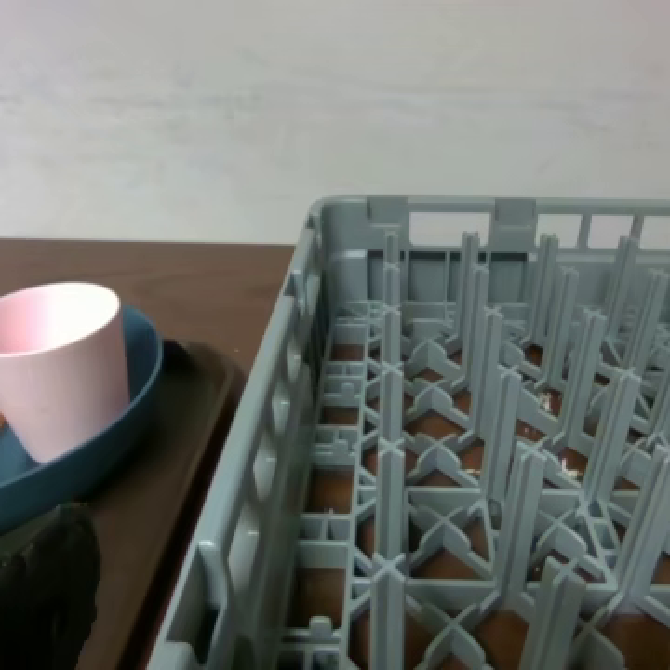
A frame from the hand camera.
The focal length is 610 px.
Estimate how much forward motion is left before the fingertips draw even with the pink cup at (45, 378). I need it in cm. Roughly 18.0 cm ahead of the tips.
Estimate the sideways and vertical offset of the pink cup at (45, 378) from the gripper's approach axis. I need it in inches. The gripper should go 6.3 in to the left and 2.7 in down.
